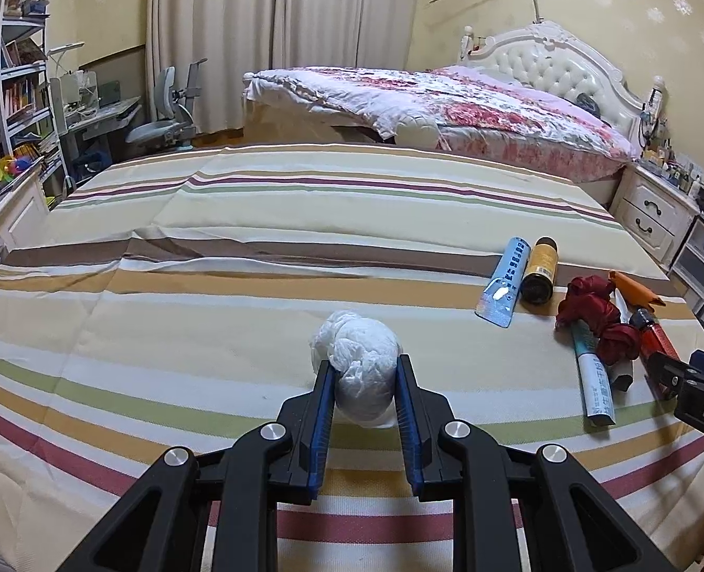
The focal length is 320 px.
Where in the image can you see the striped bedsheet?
(201, 305)

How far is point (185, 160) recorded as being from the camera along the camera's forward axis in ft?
1.24

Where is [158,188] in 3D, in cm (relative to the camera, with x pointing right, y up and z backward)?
(-22.3, 11.2, -31.0)

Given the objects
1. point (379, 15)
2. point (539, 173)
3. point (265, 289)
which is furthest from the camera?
point (379, 15)

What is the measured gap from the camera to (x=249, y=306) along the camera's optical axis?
18.3 centimetres

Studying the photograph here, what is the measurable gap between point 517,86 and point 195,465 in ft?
8.56

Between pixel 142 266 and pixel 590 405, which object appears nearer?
pixel 590 405

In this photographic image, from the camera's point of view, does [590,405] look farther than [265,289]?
No

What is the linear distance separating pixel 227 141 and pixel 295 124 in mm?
1693

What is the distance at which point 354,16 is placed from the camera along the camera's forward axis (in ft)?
7.22

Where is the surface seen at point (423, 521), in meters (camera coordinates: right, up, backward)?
(0.027, -0.092, -0.099)

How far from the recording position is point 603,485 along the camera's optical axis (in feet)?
0.32

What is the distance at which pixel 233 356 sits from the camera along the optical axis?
15.6 centimetres

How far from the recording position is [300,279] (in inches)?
7.96

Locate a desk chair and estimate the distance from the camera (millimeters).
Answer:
[166, 115], 1652 millimeters

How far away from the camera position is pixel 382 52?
8.465ft

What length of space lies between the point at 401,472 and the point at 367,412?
35 millimetres

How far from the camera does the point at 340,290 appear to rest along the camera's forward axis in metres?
0.20

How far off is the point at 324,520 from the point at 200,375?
0.299ft

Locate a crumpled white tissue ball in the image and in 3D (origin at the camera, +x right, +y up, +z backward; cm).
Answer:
(360, 342), at (0.3, -2.0, -11.3)
